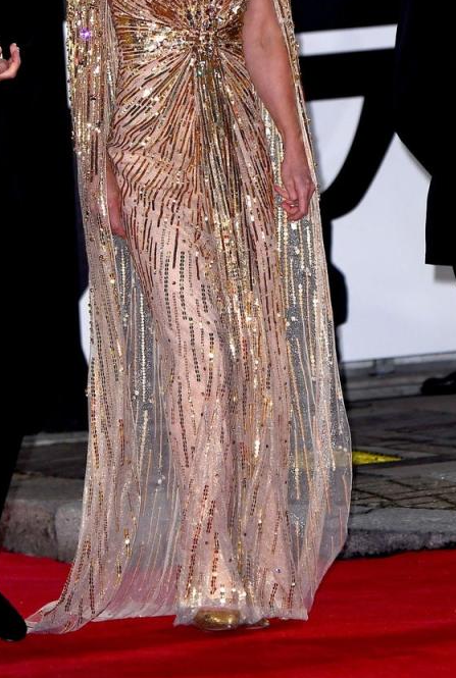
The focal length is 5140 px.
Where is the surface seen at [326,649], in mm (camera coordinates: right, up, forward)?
(212, -666, 11026)

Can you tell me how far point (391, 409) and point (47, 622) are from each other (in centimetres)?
651

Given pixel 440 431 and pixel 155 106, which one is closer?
pixel 155 106

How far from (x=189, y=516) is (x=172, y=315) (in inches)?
19.5

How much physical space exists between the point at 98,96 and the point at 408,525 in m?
1.97

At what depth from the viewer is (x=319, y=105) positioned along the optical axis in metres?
18.4

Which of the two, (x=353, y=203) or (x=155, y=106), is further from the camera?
(x=353, y=203)

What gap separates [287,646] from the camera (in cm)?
1118

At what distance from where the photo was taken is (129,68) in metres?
12.2

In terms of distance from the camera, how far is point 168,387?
476 inches

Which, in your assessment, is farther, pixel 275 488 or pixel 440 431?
pixel 440 431

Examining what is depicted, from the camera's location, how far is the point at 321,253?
12667mm

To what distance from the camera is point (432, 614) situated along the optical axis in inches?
464

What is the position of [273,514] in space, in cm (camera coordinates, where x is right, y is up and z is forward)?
(11, -41, 1216)

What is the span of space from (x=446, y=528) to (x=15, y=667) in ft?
9.52

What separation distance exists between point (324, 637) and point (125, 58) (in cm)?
163

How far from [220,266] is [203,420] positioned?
424mm

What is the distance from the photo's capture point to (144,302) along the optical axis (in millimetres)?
12344

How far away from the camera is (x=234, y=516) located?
39.6 feet

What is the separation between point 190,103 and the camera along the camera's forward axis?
12130 mm

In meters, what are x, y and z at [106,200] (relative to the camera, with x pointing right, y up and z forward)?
(-0.29, 0.33, 12.22)
